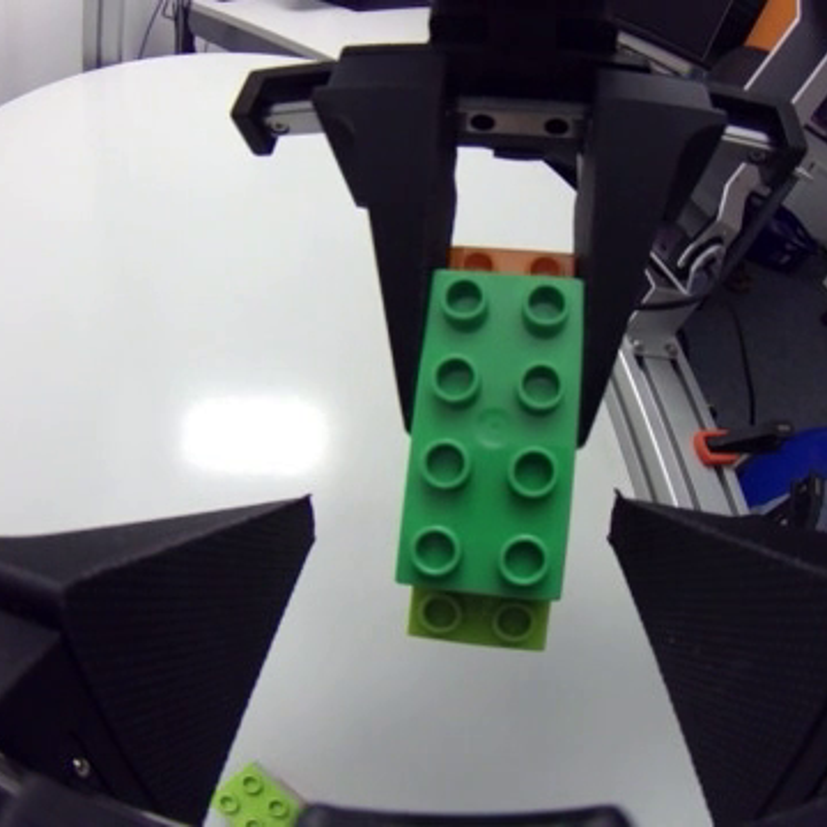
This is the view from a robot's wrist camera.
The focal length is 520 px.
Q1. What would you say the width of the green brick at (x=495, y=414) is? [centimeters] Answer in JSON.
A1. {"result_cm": 3.0}

